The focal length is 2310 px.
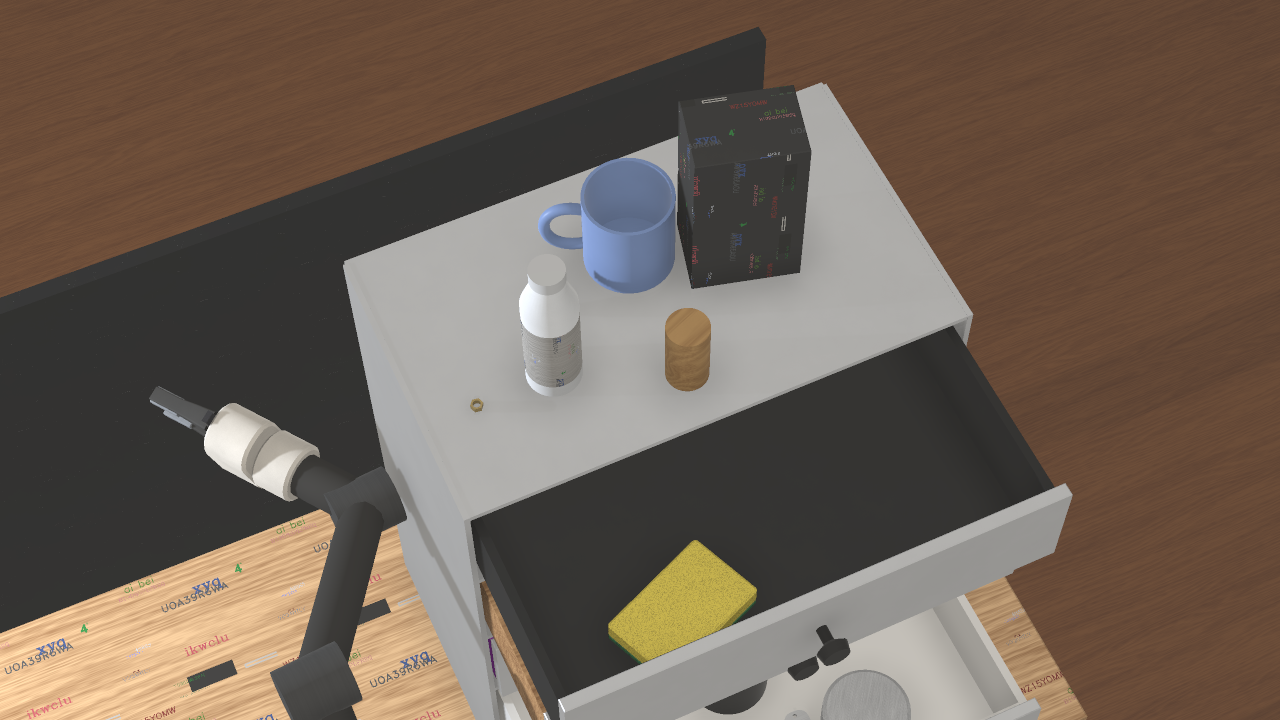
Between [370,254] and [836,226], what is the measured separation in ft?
1.318

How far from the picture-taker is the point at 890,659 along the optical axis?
2.268 m

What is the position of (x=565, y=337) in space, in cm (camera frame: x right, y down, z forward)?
(-5.9, -1.8, 183.3)

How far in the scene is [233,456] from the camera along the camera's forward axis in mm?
2152

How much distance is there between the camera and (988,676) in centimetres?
221.0

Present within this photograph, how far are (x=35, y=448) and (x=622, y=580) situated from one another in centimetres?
95.9

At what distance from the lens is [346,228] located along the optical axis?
2.533 meters

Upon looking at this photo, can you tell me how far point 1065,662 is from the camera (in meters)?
3.408

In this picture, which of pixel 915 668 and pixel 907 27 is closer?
pixel 915 668

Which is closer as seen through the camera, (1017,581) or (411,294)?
(411,294)

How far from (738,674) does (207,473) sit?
113.8 cm

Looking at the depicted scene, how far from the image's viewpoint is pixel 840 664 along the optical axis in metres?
2.266

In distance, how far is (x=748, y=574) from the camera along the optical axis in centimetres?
194.1

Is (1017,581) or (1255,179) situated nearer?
(1017,581)

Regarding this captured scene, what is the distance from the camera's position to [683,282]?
1963 millimetres

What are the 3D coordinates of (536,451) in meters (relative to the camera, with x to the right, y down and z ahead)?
(-0.084, 0.074, 1.878)

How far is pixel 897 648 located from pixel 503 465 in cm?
57.9
